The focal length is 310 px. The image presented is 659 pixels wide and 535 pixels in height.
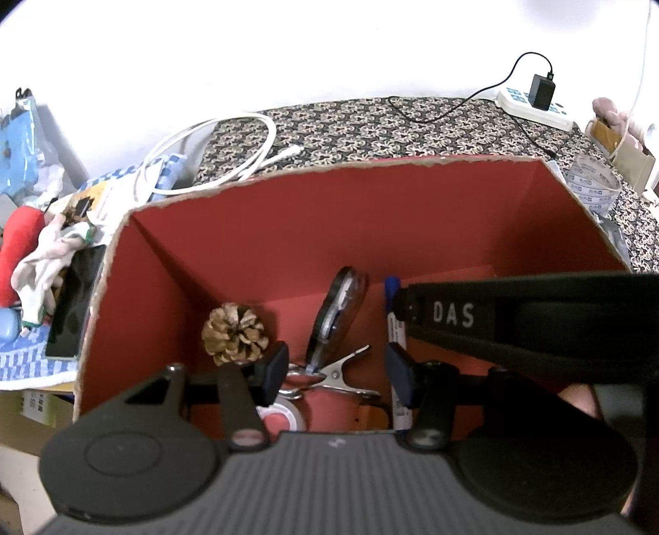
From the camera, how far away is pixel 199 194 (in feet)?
0.54

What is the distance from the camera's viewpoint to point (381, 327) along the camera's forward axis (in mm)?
246

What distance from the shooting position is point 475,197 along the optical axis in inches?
8.06

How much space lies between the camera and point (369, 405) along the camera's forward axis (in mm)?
203

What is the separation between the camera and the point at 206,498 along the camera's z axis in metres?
0.04

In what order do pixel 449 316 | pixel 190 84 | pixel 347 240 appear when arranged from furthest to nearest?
pixel 190 84 > pixel 347 240 > pixel 449 316

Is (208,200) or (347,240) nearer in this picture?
(208,200)

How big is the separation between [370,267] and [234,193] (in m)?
0.12

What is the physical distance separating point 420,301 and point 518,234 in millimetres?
187

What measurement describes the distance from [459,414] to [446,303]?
15.8 centimetres

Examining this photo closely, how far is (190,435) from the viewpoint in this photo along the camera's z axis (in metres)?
0.06

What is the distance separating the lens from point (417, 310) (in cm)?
10.1

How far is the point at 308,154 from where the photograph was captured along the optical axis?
0.40 metres

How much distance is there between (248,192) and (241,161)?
0.28 m

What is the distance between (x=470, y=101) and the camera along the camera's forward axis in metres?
0.52

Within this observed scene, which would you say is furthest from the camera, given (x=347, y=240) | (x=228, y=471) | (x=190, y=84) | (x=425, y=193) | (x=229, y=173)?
(x=190, y=84)

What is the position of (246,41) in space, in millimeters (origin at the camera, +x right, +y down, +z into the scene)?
(-160, -398, 397)

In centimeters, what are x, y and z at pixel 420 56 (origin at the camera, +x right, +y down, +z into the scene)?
(15.3, -40.8, 45.6)

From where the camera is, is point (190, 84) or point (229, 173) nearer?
point (229, 173)

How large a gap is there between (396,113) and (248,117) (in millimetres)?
267

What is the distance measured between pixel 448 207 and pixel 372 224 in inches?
2.27

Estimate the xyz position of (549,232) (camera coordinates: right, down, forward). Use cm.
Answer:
(15.6, -3.0, 18.8)

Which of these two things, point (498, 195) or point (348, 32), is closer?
point (498, 195)
